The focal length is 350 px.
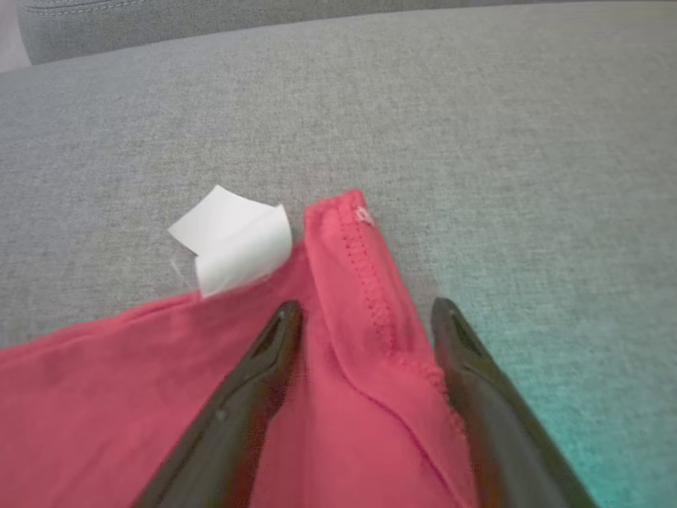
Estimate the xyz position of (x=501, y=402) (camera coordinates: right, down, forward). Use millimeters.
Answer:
(34, 31, 68)

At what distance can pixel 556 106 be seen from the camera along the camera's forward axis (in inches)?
5.59

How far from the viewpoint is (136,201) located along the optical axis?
13.5 cm

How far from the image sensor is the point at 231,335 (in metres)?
0.10

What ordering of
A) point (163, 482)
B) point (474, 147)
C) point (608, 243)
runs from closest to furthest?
point (163, 482), point (608, 243), point (474, 147)

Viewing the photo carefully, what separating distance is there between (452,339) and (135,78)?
0.19 metres

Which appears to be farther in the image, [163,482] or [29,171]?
[29,171]

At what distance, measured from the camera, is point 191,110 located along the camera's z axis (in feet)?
0.52

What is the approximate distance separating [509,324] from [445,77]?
11.4cm

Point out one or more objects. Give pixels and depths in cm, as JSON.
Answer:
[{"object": "white tag", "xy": [232, 240], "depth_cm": 9.7}]

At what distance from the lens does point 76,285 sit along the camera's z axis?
120 mm

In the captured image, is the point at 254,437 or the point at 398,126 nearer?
the point at 254,437

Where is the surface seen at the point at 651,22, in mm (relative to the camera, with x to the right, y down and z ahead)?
(164, -123, 173)

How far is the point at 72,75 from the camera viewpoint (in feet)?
0.62

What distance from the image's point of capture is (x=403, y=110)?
14.7 centimetres

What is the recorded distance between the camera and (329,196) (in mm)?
127

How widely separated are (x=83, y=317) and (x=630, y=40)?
263 millimetres

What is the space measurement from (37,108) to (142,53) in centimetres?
5.7
